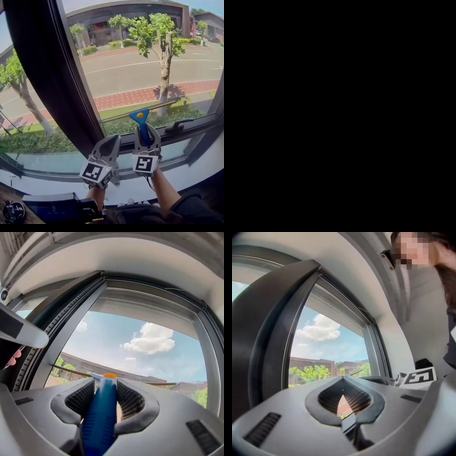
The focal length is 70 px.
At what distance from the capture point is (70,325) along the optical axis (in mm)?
235

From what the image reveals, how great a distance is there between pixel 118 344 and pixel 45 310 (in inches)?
13.86

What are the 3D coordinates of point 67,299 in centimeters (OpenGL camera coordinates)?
(-16.6, 17.0, -22.1)

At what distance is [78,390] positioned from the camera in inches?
2.45

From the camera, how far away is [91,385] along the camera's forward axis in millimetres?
87

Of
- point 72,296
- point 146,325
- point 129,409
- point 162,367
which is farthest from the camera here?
point 146,325

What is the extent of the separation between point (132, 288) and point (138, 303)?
0.115 m

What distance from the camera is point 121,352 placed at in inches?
15.00

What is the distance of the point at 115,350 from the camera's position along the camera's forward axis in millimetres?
385

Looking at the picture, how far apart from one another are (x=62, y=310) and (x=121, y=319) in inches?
13.31

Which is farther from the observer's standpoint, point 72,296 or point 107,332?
point 107,332

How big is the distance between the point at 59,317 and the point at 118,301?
0.435 meters

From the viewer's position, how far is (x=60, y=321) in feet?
0.643

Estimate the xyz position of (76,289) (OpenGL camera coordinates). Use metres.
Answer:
(-0.149, 0.237, -0.249)

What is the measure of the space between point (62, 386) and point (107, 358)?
313 mm

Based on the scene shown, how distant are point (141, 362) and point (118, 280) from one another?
498mm

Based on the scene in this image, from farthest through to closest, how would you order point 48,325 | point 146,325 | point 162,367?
point 146,325
point 162,367
point 48,325

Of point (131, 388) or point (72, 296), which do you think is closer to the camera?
point (131, 388)

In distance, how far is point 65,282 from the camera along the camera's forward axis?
50.2cm

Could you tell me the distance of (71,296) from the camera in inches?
9.20

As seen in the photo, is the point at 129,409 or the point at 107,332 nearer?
the point at 129,409

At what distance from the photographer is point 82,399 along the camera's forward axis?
6.8cm

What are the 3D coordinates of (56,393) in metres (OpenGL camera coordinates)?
(-0.048, -0.044, -0.046)
